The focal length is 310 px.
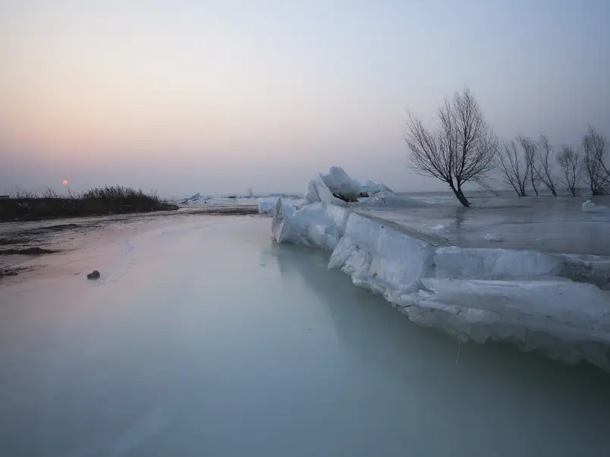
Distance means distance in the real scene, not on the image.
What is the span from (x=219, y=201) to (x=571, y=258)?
39951mm

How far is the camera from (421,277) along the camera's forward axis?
222 centimetres

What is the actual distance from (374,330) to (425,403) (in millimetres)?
843

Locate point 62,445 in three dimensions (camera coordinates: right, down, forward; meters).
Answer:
(-1.00, 0.89, 1.33)

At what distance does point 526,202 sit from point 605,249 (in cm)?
910

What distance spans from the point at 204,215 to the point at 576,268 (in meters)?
14.1

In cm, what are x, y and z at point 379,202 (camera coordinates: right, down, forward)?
(233, -82, 965)

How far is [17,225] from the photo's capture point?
1053 centimetres

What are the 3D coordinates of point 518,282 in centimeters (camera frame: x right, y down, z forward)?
(124, 31, 176)

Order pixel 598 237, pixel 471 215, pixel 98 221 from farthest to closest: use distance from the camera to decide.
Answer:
pixel 98 221
pixel 471 215
pixel 598 237

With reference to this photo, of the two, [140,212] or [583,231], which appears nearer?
[583,231]

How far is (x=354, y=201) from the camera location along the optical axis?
11241mm

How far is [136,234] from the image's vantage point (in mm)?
7942

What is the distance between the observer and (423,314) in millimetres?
2150

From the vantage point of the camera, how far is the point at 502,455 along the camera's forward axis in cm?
118

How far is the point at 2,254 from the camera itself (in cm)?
560

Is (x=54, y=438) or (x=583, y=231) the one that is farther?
(x=583, y=231)

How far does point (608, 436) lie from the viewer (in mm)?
1232

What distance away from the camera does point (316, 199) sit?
8938 millimetres

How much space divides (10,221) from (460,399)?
16.0 meters

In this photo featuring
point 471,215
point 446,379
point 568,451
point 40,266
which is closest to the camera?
point 568,451

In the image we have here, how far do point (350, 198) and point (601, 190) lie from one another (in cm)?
1434

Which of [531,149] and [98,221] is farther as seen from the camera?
[531,149]
